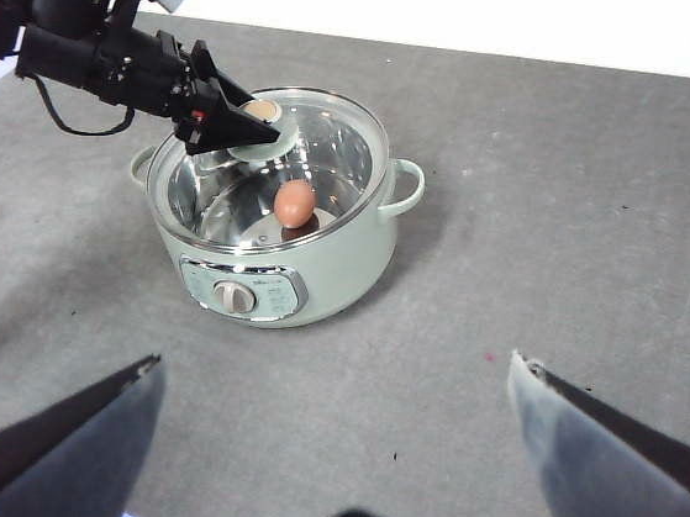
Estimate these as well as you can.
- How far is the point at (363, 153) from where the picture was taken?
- I'd say 57.1 cm.
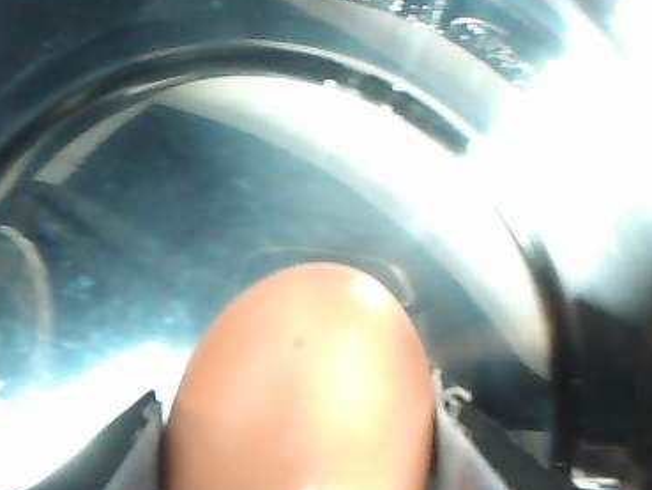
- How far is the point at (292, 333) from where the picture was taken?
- I'd say 11.0 cm.
